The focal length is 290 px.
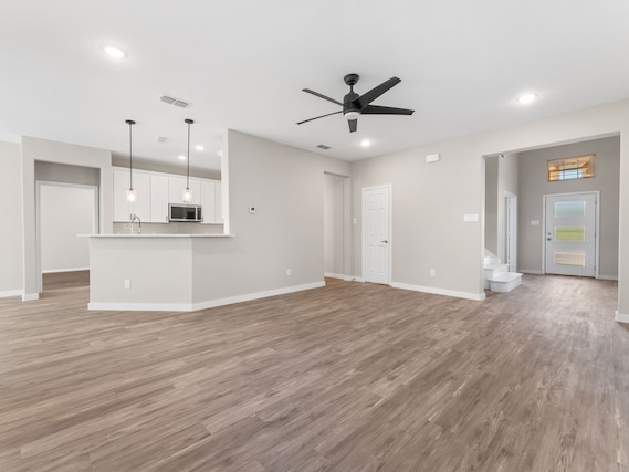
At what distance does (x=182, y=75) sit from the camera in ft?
10.0

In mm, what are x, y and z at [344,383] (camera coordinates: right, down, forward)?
(234, 1158, 2255)

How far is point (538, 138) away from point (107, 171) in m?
7.83

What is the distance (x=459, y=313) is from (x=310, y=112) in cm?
358

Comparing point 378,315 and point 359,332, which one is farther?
point 378,315

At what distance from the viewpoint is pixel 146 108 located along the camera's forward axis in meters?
3.89

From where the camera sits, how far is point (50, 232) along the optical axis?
8222 millimetres

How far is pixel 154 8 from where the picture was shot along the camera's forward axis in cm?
212

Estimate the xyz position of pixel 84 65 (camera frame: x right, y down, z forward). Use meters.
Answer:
(-2.33, -1.72, 2.84)

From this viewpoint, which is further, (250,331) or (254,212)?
(254,212)

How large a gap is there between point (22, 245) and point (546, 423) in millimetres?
7780

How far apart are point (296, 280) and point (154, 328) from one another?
9.17ft

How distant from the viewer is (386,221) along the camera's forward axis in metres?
6.30

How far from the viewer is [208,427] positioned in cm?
173

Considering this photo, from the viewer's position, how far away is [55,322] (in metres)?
3.73

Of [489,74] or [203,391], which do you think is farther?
[489,74]

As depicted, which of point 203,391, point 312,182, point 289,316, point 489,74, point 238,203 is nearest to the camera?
point 203,391

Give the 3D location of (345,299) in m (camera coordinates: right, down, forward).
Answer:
(0.54, 1.10, 5.02)

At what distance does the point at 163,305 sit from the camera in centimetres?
428

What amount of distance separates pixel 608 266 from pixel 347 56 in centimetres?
828

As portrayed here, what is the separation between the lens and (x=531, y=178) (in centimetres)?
803

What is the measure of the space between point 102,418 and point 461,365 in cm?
277

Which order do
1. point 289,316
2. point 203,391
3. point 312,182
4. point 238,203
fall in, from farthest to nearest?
point 312,182
point 238,203
point 289,316
point 203,391
